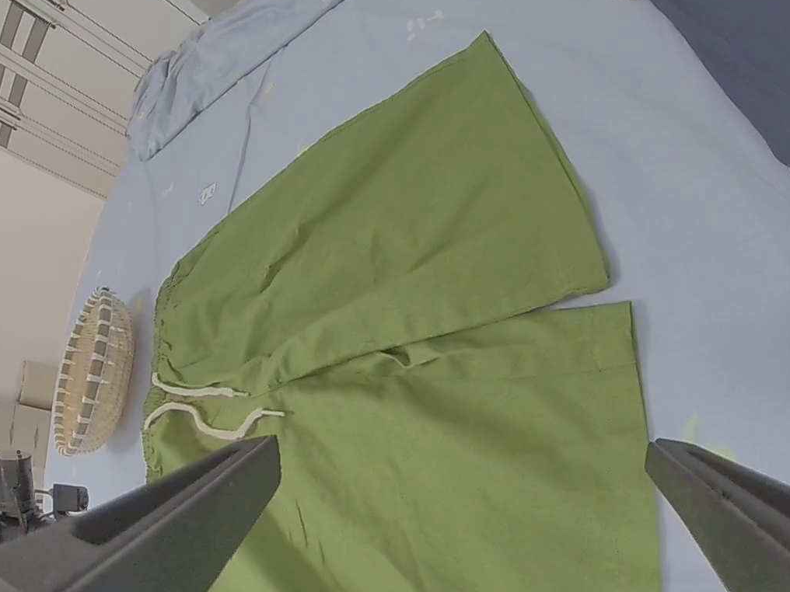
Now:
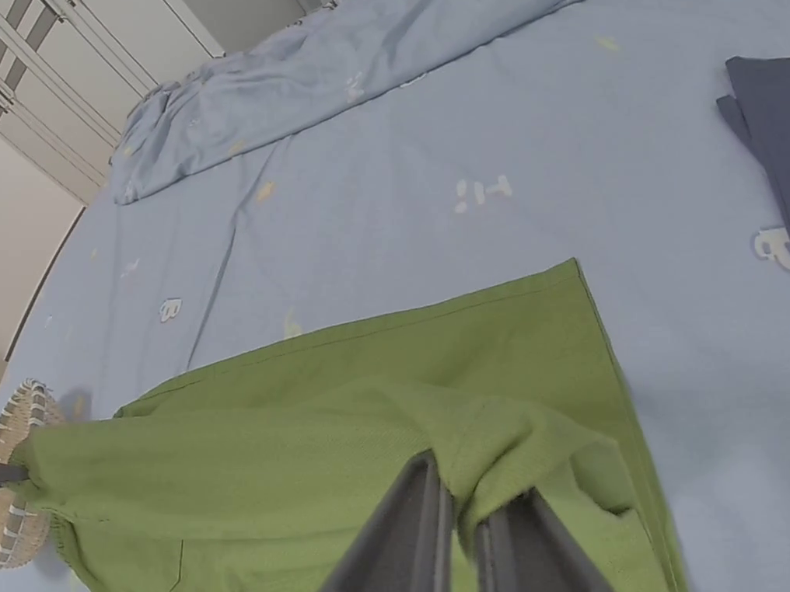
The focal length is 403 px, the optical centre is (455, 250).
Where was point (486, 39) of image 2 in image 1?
out of view
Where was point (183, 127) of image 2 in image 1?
[189, 76]
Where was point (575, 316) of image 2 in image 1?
[488, 63]
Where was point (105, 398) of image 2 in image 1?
[161, 274]
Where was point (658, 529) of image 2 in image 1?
[562, 159]
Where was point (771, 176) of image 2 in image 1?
out of view
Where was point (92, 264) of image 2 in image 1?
[130, 211]
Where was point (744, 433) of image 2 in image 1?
[608, 89]
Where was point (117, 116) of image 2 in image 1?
[120, 103]
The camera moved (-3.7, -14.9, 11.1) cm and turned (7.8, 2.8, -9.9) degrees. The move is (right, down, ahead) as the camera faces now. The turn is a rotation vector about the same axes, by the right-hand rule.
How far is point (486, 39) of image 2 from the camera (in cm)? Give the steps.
Match in image 1: out of view, so can't triangulate
Depth by eye ~ 46.6 cm
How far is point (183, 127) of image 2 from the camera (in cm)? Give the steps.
Match in image 1: (189, 76)
Lens distortion: too large to triangulate
Depth by eye ~ 69.1 cm
